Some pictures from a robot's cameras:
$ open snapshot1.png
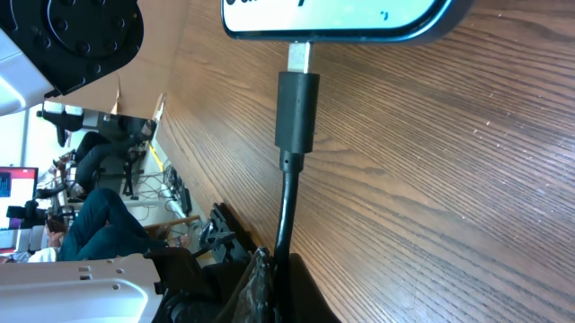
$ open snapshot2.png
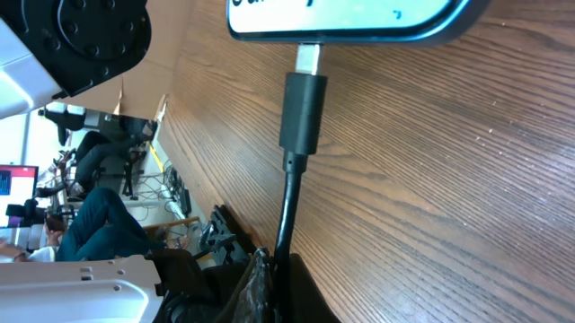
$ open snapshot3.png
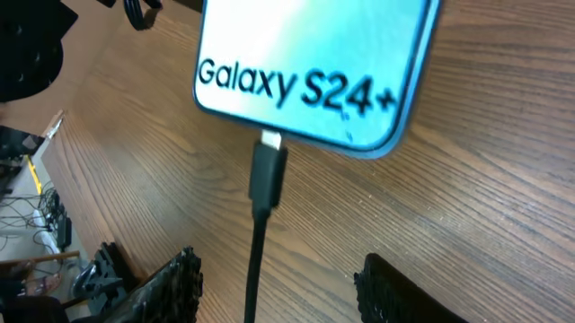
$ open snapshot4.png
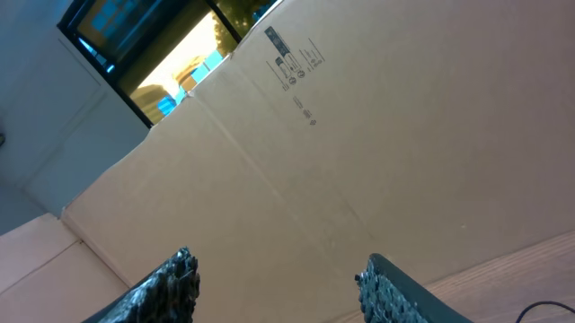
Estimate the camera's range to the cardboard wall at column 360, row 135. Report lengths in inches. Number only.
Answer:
25.8
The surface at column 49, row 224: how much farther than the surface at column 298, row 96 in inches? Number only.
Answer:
14.9
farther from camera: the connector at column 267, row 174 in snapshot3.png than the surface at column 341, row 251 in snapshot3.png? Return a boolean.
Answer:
false
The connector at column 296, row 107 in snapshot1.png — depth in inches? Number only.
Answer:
3.3
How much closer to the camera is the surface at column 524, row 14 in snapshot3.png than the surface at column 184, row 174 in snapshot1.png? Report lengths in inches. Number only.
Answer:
16.1
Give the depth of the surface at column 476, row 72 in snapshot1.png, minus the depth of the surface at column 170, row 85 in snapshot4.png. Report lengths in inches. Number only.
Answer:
-106.5
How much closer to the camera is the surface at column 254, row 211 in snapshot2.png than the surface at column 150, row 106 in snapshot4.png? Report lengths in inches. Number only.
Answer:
102.2
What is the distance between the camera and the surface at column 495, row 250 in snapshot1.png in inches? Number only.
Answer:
8.9
